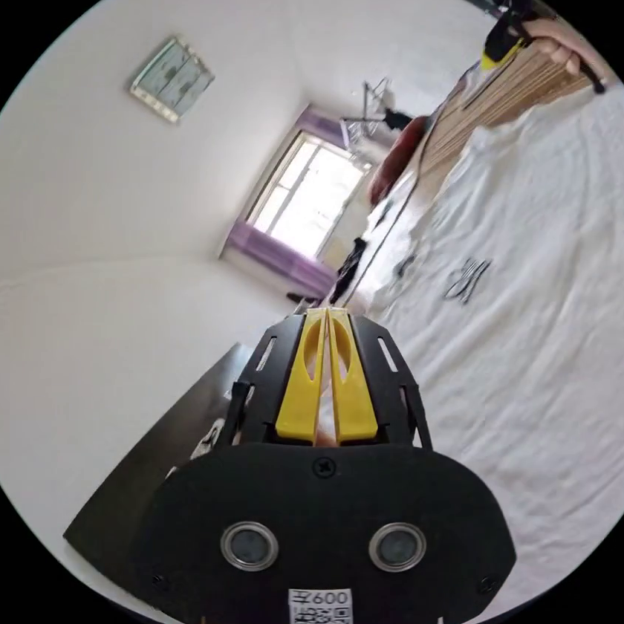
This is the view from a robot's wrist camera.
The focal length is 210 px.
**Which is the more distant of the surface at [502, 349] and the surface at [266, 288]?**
surface at [266, 288]

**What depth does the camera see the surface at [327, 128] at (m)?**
3.68

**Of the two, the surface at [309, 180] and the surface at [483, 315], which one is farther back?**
surface at [309, 180]

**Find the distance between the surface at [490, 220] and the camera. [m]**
0.25

